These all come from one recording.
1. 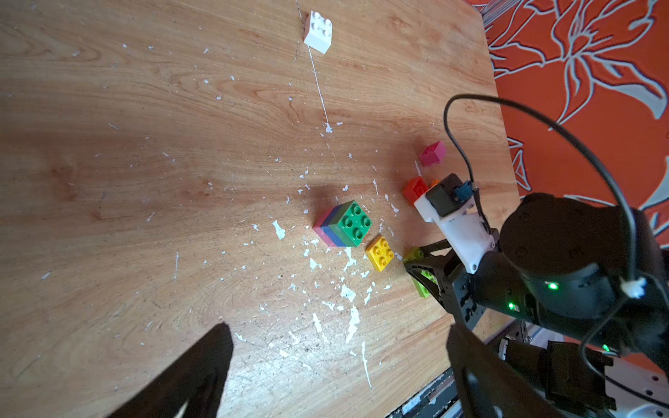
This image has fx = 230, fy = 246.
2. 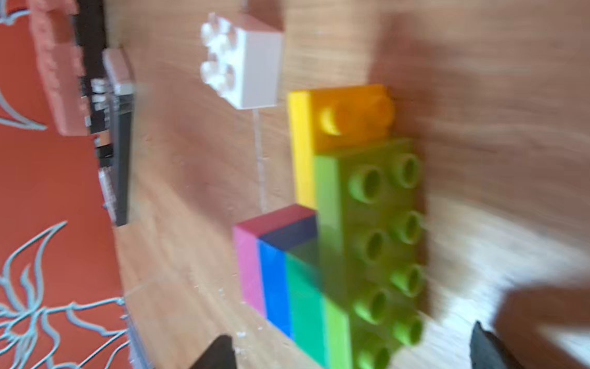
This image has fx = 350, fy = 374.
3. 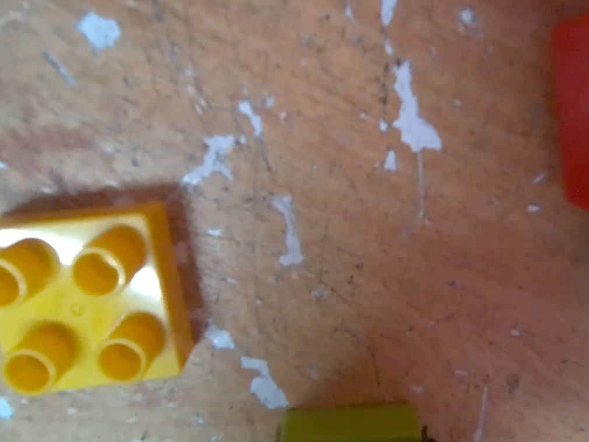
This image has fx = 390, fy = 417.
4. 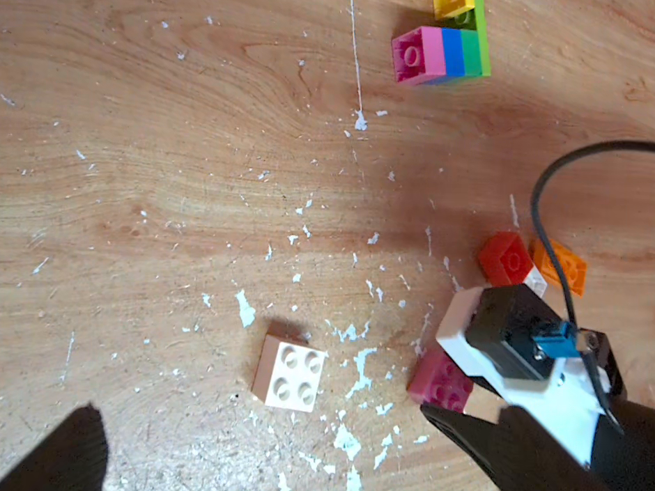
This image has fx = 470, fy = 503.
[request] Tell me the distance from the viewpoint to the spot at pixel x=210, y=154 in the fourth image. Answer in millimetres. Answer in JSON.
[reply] {"result_mm": 266}
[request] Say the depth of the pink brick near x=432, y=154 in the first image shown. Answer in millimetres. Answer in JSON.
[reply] {"result_mm": 375}
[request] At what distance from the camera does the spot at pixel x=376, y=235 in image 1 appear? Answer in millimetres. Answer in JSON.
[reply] {"result_mm": 323}
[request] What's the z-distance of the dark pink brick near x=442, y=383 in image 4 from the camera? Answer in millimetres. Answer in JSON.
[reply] {"result_mm": 355}
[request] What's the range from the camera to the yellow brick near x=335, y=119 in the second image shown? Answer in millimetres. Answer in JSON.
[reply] {"result_mm": 96}
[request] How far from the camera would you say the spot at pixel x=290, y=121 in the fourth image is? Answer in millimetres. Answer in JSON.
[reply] {"result_mm": 300}
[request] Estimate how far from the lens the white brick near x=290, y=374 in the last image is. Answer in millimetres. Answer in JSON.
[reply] {"result_mm": 301}
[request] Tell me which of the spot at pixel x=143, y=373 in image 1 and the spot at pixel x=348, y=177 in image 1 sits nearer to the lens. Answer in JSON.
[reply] {"result": "spot at pixel x=143, y=373 in image 1"}
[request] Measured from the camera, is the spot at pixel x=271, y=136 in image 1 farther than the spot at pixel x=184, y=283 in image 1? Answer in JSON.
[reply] {"result": true}
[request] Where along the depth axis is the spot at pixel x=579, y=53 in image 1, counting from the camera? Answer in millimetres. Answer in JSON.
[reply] {"result_mm": 546}
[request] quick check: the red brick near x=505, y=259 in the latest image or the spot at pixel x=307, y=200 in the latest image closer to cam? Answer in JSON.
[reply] {"result": "spot at pixel x=307, y=200 in the latest image"}
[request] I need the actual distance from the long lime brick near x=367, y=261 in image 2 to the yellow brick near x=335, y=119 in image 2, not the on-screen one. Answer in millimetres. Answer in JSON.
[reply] {"result_mm": 38}
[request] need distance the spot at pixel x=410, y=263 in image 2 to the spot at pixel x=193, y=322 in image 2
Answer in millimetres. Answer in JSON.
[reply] {"result_mm": 313}
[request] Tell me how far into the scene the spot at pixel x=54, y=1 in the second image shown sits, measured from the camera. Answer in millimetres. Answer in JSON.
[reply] {"result_mm": 408}
